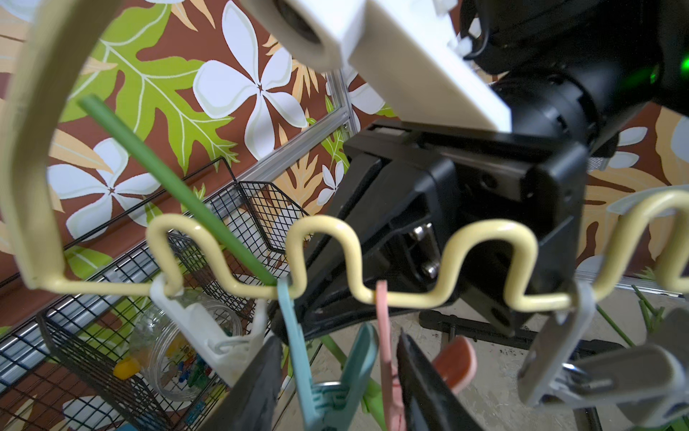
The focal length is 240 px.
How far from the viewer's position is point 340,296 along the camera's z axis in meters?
0.104

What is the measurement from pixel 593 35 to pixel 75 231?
415 mm

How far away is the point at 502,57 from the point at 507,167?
0.273 ft

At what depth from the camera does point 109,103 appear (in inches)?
10.28

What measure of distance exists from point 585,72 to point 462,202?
7.6 cm

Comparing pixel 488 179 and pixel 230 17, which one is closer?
pixel 488 179

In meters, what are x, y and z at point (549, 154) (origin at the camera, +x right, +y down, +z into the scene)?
(0.056, -0.014, 0.065)

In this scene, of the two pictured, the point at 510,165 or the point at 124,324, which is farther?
the point at 124,324

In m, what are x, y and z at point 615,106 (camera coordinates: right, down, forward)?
(0.117, -0.042, 0.103)

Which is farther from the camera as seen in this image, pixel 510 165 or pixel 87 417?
pixel 87 417

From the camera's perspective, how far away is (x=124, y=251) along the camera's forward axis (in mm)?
281

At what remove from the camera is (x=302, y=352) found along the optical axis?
0.087 m

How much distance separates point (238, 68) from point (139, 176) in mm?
213

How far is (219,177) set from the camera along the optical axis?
369 millimetres

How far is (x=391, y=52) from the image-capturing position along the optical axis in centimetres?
7.5

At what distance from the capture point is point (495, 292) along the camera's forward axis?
0.298ft

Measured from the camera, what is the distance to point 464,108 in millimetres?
80

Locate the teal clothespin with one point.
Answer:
(329,404)

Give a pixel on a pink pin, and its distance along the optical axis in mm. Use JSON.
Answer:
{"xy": [383, 336], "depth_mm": 84}
